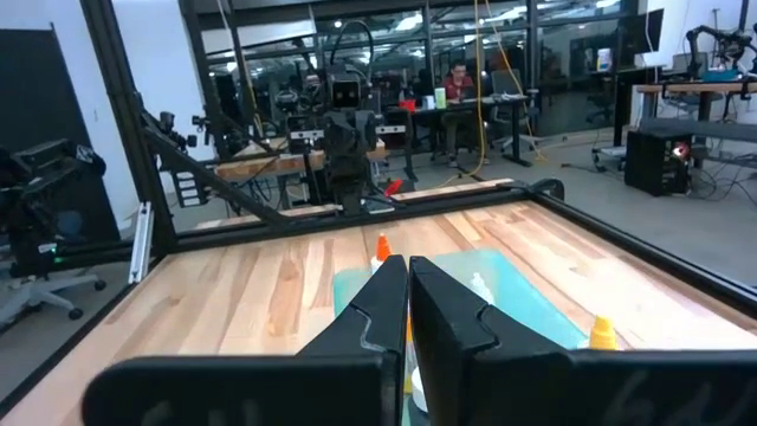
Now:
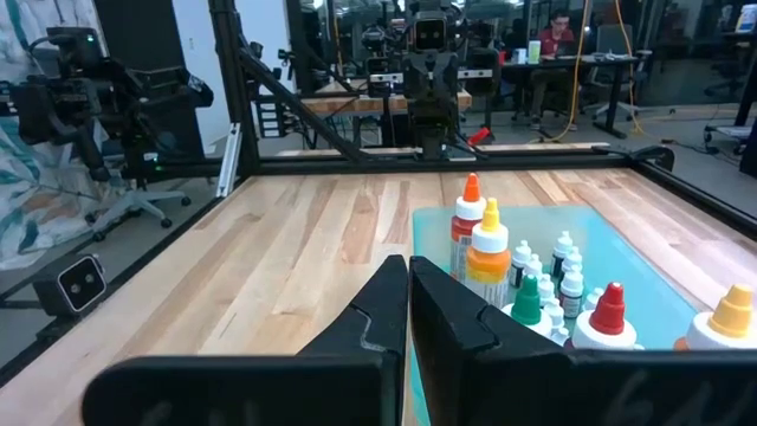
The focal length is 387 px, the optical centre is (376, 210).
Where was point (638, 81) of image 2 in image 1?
[532, 115]
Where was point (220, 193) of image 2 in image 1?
[133, 279]
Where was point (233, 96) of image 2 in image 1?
[140, 174]
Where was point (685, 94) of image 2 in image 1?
[571, 123]
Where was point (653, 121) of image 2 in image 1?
[551, 148]
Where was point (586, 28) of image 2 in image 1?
[482, 73]
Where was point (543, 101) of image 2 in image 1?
[456, 140]
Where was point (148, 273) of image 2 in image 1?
[45, 389]
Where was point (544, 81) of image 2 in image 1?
[454, 122]
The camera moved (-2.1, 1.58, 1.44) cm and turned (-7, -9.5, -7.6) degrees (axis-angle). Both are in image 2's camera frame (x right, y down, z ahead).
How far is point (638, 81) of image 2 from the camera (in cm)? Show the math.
Same point in image 1: (532, 115)
Lens distortion: small
With the camera's turn undone = (532, 115) rotated by (7, 9.5, 7.6) degrees = (637, 81)
Parallax in x = 637 - 638 = -1 px, too small to triangulate
Depth by eye ~ 446.5 cm
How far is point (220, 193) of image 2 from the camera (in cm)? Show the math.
Same point in image 1: (133, 279)
Lens distortion: small
With the camera's turn undone = (133, 279) rotated by (7, 9.5, 7.6) degrees = (213, 202)
Parallax in y = 202 - 193 = 9 px, too small to triangulate
Depth by eye ~ 68.1 cm
